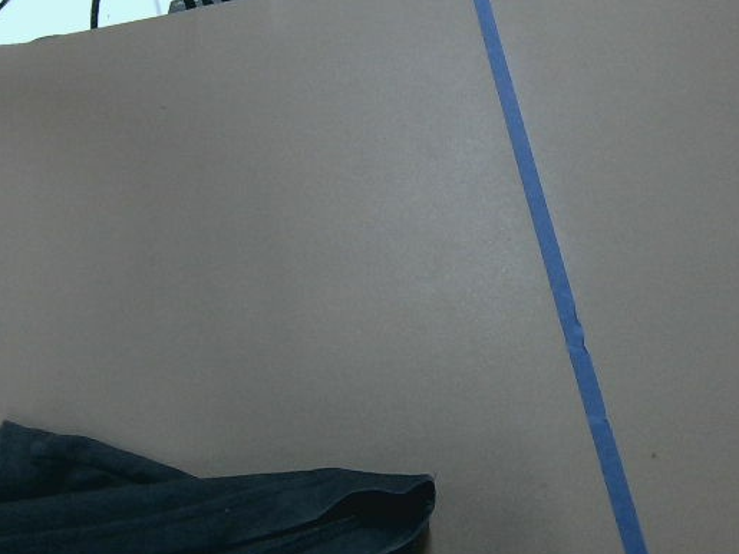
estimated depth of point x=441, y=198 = 0.39 m
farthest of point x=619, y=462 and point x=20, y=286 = Point x=20, y=286
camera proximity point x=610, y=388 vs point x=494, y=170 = Point x=610, y=388
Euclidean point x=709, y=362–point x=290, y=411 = 0.21 m
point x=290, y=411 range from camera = 0.34 m
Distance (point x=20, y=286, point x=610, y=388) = 0.34 m
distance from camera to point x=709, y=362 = 0.33 m
